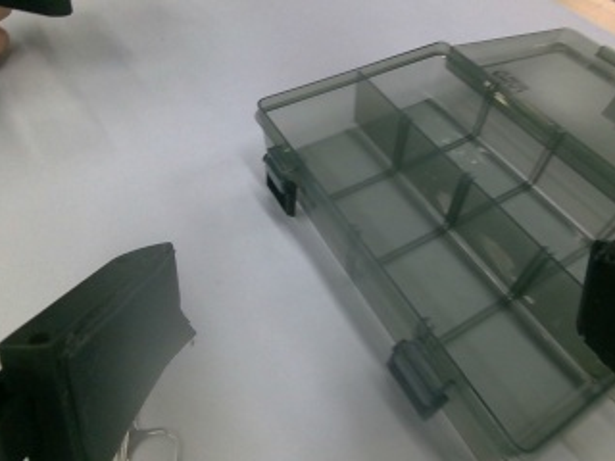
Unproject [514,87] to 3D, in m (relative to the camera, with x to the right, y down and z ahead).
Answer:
(0.145, -0.101, 0.282)

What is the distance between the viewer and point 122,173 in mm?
255

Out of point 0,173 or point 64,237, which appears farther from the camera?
point 0,173

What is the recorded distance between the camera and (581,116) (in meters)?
0.26

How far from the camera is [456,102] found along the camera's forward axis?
10.71 inches

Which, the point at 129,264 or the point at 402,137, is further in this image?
the point at 402,137

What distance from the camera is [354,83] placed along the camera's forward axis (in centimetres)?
24.3

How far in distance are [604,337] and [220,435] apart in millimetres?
143

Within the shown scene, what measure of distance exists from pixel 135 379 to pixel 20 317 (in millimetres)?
166

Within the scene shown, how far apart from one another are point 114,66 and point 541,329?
330 mm

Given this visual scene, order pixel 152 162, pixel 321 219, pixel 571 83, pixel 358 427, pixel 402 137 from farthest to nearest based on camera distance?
1. pixel 571 83
2. pixel 152 162
3. pixel 402 137
4. pixel 321 219
5. pixel 358 427

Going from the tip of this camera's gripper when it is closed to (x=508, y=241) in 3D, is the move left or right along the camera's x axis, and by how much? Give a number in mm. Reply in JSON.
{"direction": "right", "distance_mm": 72}

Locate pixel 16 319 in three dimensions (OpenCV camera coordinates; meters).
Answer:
(-0.135, 0.042, 0.204)

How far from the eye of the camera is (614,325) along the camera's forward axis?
0.08 meters

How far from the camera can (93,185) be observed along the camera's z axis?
0.823ft

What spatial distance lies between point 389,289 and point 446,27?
273 mm

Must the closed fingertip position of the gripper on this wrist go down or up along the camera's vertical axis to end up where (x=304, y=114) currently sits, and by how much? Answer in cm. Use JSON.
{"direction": "up", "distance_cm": 7.4}

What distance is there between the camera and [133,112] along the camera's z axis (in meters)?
0.29

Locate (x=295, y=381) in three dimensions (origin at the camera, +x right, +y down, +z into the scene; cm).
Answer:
(-0.5, 6.4, 17.9)

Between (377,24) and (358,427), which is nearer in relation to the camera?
(358,427)

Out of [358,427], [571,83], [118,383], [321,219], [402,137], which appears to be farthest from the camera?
[571,83]

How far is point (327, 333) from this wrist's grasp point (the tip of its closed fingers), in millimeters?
89

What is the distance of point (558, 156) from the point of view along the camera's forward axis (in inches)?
8.44

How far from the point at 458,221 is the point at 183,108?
195 mm

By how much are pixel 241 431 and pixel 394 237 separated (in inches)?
4.59

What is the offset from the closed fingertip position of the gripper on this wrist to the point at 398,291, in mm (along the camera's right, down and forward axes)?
(16, 16, 41)

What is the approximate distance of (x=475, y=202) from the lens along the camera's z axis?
0.621 ft
